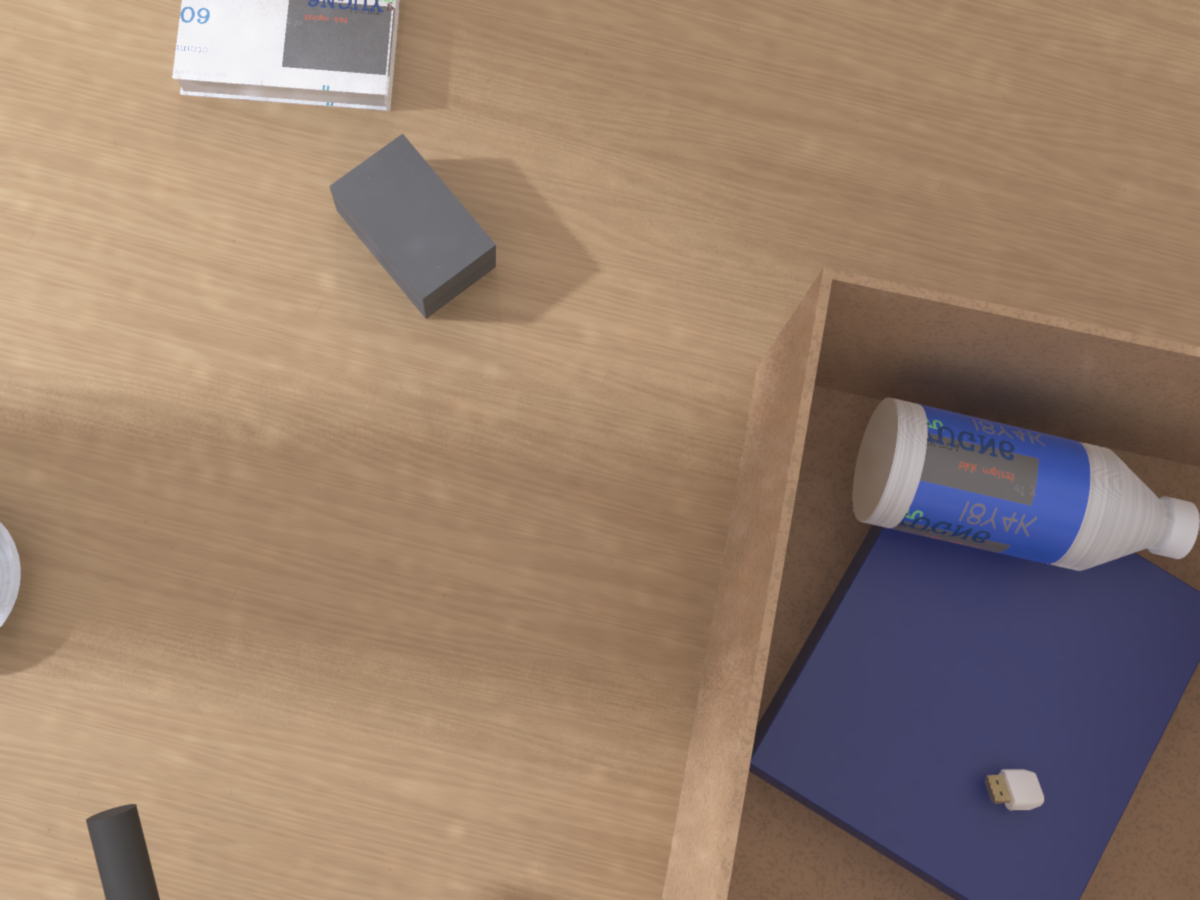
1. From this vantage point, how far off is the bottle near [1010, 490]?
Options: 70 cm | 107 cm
70 cm
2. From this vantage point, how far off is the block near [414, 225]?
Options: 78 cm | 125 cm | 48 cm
78 cm
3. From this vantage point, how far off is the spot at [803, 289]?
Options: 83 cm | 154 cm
83 cm
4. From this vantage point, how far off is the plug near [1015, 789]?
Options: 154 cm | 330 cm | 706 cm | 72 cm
72 cm
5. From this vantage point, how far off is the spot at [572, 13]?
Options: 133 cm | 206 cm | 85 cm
85 cm
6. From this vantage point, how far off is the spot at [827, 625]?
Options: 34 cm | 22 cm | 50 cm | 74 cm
74 cm
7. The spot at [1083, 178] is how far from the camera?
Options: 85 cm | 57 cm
85 cm
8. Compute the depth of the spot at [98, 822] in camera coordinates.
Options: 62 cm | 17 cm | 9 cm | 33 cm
62 cm
